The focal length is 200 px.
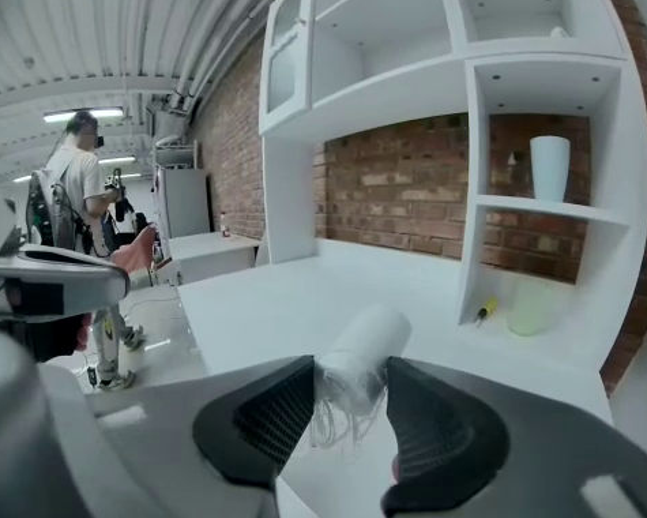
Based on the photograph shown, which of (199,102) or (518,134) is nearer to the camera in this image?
(518,134)

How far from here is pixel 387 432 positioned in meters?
0.177

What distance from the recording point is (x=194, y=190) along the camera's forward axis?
2.209 meters

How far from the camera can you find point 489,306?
1.171 feet

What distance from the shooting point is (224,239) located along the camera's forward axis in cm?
163.2

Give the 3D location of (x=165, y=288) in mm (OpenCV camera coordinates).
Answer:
(-2133, 376, 2473)

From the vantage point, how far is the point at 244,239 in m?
1.610

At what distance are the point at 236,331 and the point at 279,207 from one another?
55.2cm

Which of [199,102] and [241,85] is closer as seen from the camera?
[241,85]

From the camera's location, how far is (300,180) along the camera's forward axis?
2.809 ft

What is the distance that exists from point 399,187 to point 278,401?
74.4 cm

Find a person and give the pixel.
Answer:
(81, 191)

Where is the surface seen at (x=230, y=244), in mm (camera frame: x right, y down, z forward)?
(-646, -100, 1402)

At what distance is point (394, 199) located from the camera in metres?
0.707

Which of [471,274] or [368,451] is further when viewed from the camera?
[471,274]

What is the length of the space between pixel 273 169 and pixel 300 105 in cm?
30.0

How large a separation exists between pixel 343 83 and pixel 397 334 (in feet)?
2.497

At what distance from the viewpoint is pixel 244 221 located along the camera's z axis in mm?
1728
